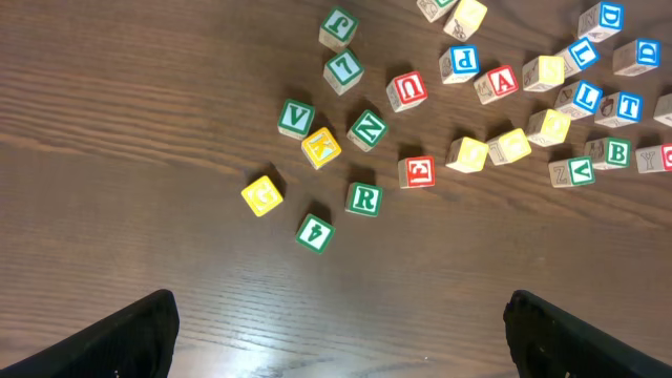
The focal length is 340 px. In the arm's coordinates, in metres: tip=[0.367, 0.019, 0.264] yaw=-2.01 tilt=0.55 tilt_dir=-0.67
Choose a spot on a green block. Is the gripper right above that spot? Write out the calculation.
Green block: at (316, 232)
Spot straight below the gripper: (303, 242)
Error right in the image: about 0.013 m
Error up in the image: about 0.010 m
Image right, in the arm's axes = (cos(yaw), sin(yaw)) = (cos(-2.01), sin(-2.01)) = (-0.425, -0.905)
Image up, in the arm's axes = (-sin(yaw), cos(yaw)) = (0.905, -0.425)
Move = error right * image right + error up * image up = 0.013 * (-0.425, -0.905) + 0.010 * (0.905, -0.425) = (0.004, -0.016) m
New position = tip + move = (0.367, 0.019) + (0.004, -0.016) = (0.371, 0.003) m
Distance to move = sqrt(0.004^2 + (-0.016)^2) = 0.016 m
Lined up (within 0.02 m)? 0.016 < 0.02, so yes
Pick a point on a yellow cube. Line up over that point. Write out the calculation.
Yellow cube: at (263, 195)
Spot straight below the gripper: (303, 242)
Error right in the image: about -0.039 m
Error up in the image: about 0.046 m
Image right, in the arm's axes = (cos(yaw), sin(yaw)) = (cos(-2.01), sin(-2.01)) = (-0.425, -0.905)
Image up, in the arm's axes = (-sin(yaw), cos(yaw)) = (0.905, -0.425)
Move = error right * image right + error up * image up = -0.039 * (-0.425, -0.905) + 0.046 * (0.905, -0.425) = (0.058, 0.016) m
New position = tip + move = (0.367, 0.019) + (0.058, 0.016) = (0.425, 0.035) m
Distance to move = sqrt(0.058^2 + 0.016^2) = 0.060 m
Lined up already (within 0.02 m)? 0.060 >= 0.02, so no
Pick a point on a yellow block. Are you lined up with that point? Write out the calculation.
Yellow block: at (515, 143)
Spot straight below the gripper: (303, 242)
Error right in the image: about 0.226 m
Error up in the image: about 0.105 m
Image right, in the arm's axes = (cos(yaw), sin(yaw)) = (cos(-2.01), sin(-2.01)) = (-0.425, -0.905)
Image up, in the arm's axes = (-sin(yaw), cos(yaw)) = (0.905, -0.425)
Move = error right * image right + error up * image up = 0.226 * (-0.425, -0.905) + 0.105 * (0.905, -0.425) = (-0.001, -0.249) m
New position = tip + move = (0.367, 0.019) + (-0.001, -0.249) = (0.366, -0.230) m
Distance to move = sqrt((-0.001)^2 + (-0.249)^2) = 0.249 m
Lined up (within 0.02 m)? 0.249 >= 0.02, so no
